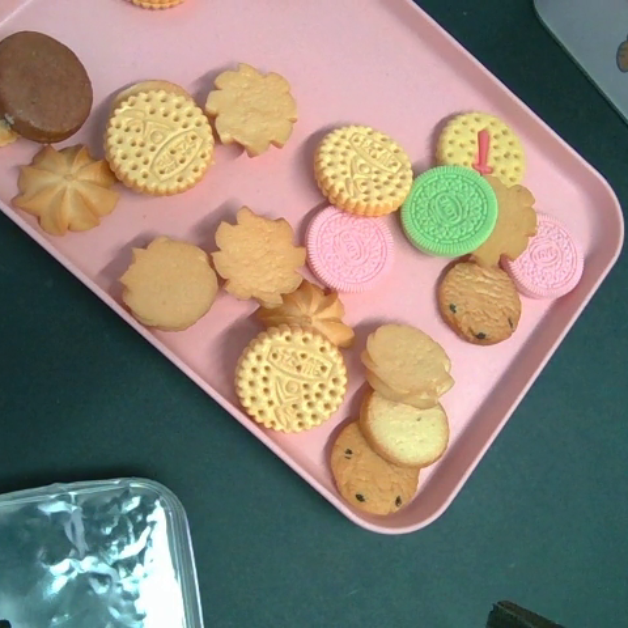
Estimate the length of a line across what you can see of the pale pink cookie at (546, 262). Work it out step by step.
Real size ≈ 3.1 cm
Edge pixels: (528, 248), (575, 285)
Apparent size = sqrt((575 - 528)^2 + (285 - 248)^2) = 60 px
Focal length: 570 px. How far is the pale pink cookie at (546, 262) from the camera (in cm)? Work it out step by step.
Depth = focal length * real size / apparent size = 570 * 3.1 / 60 = 29.4 cm
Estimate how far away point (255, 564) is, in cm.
24.6
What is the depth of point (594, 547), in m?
0.274
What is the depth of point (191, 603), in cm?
23.6
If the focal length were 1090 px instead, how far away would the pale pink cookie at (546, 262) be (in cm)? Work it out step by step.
Depth = focal length * real size / apparent size = 1090 * 3.1 / 60 = 56.3 cm
